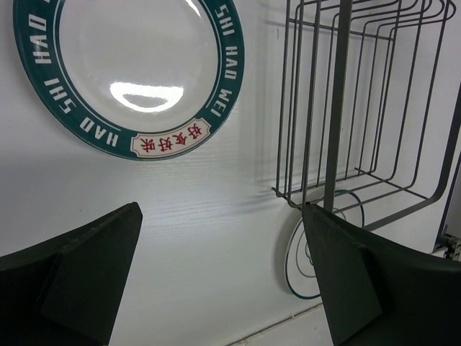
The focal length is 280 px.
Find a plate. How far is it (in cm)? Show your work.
Pixel: (140, 76)
Edges: (29, 80), (241, 80)
Apparent size = 241 − 29 = 212 px
Physical size ≈ 17.5 cm
Depth = focal length × physical size / apparent size = 280 × 17.5 / 212 = 23.1 cm
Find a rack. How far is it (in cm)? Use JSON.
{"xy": [354, 125], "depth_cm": 42.2}
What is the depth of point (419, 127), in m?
0.53
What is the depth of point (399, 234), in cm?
60.6
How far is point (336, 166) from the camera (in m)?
0.24
